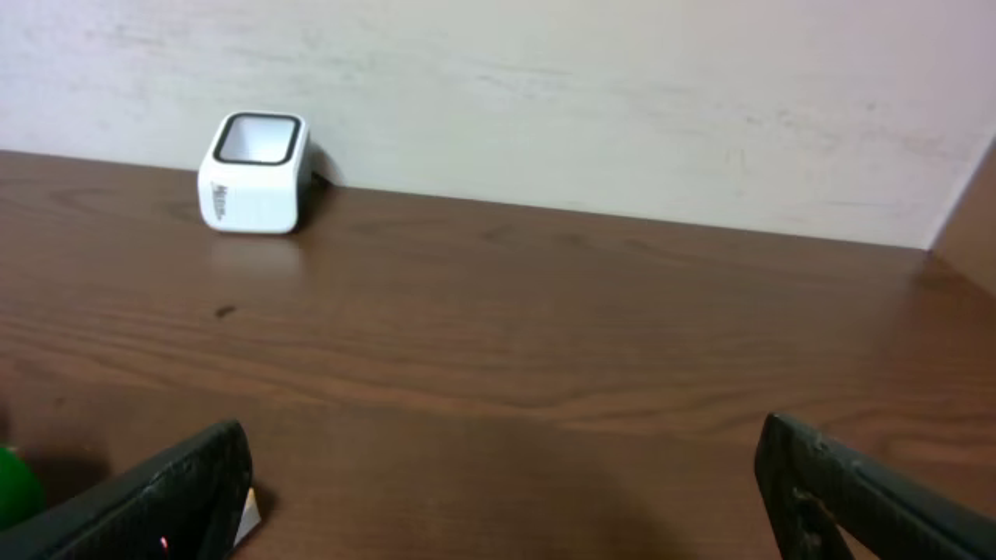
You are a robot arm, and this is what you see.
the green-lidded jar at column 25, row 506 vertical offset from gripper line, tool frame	105 millimeters down
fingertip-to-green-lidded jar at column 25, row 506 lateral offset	198 millimeters left
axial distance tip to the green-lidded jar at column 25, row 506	80 millimeters
